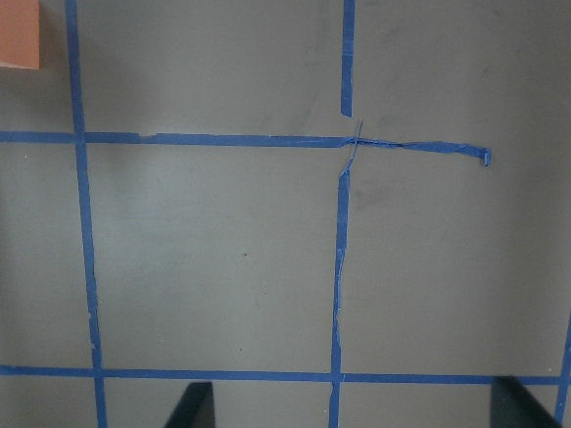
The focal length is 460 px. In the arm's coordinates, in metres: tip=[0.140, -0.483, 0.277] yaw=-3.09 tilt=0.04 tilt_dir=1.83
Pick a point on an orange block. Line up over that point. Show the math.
Orange block: pixel (18, 6)
Where the gripper would land: (327, 244)
Gap right in the picture ≈ -0.247 m
Gap up in the picture ≈ 0.211 m
Picture right, in the arm's axes = (cos(yaw), sin(yaw)) = (cos(-3.09), sin(-3.09)) = (-0.999, -0.052)
Picture up, in the arm's axes = (-sin(yaw), cos(yaw)) = (0.052, -0.999)
Move = gap right · picture right + gap up · picture up = -0.247 · (-0.999, -0.052) + 0.211 · (0.052, -0.999) = (0.258, -0.198) m
New position = tip + move = (0.140, -0.483) + (0.258, -0.198) = (0.398, -0.681) m
Distance to move = √(0.258² + (-0.198)²) = 0.325 m
Lined up to begin with (within 0.02 m)? 0.325 ≥ 0.02, so no
